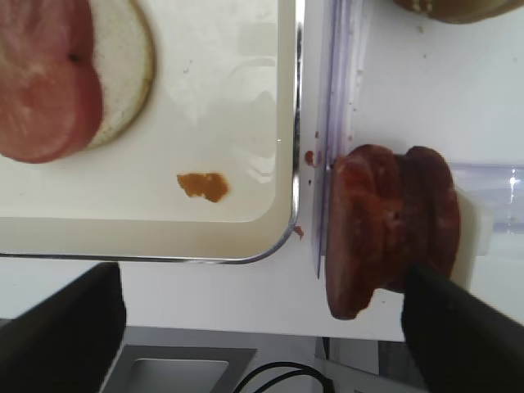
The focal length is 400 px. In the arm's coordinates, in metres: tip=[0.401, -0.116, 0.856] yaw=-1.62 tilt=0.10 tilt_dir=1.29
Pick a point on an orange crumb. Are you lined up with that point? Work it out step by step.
Orange crumb: pixel (202, 186)
Where the gripper would land: (280, 189)
Offset right in the image ≈ -0.040 m
Offset up in the image ≈ 0.001 m
Image right, in the arm's axes = (cos(yaw), sin(yaw)) = (cos(-1.62), sin(-1.62)) = (-0.049, -0.999)
Image up, in the arm's axes = (-sin(yaw), cos(yaw)) = (0.999, -0.049)
Move = offset right · image right + offset up · image up = -0.040 · (-0.049, -0.999) + 0.001 · (0.999, -0.049) = (0.003, 0.040) m
Target = tip + move = (0.401, -0.116) + (0.003, 0.040) = (0.404, -0.076) m
Length of the move = √(0.003² + 0.040²) = 0.040 m
Lined up (within 0.02 m)? 0.040 ≥ 0.02, so no
